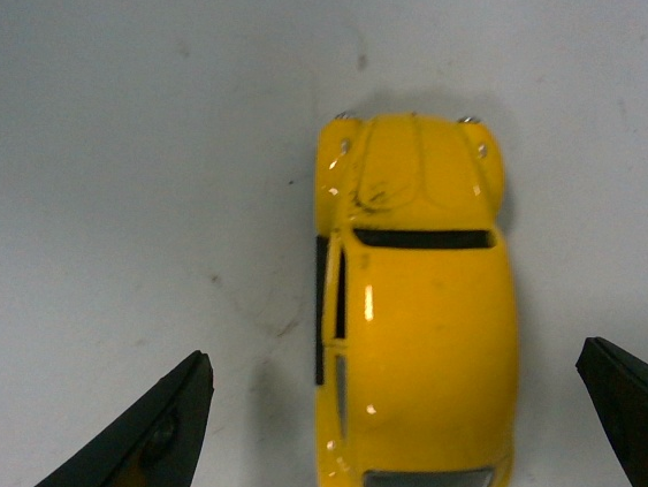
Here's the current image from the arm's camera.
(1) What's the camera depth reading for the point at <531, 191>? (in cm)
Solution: About 13.8 centimetres.
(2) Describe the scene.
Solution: A yellow toy car, styled like a Beetle, sits on a pale grey surface with some smudges and specks. It is seen from above, with its rear end cut off by the bottom of the photo. Two dark gripper fingers reach in from the lower left and lower right.
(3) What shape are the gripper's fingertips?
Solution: They look angular and taper towards their tips.
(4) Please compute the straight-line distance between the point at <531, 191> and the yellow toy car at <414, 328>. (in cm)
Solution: About 7.8 centimetres.
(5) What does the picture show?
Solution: It shows a yellow toy Beetle car on a smudged, pale grey surface, between two dark gripper fingers.
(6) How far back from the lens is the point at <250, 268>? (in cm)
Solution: About 12.7 centimetres.
